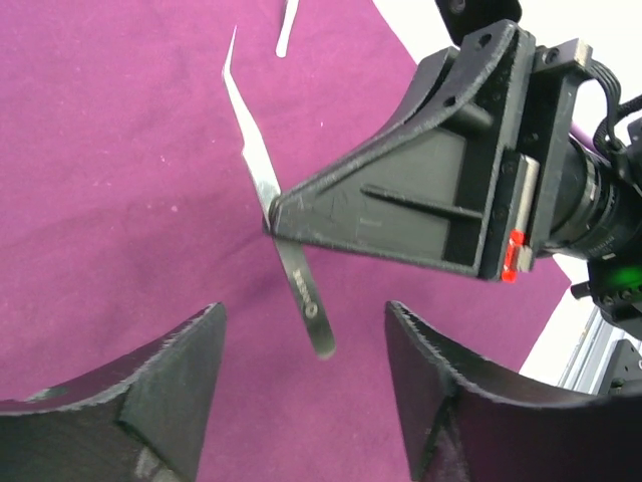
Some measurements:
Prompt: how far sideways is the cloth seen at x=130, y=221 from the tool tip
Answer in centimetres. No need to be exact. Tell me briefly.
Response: 12 cm to the left or so.

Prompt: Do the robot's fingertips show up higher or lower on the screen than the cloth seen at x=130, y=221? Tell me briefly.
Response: The robot's fingertips are lower in the photo.

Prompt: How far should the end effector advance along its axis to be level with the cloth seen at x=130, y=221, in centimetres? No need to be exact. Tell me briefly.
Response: About 10 cm along the axis.

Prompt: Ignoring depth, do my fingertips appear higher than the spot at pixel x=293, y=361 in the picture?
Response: Yes.

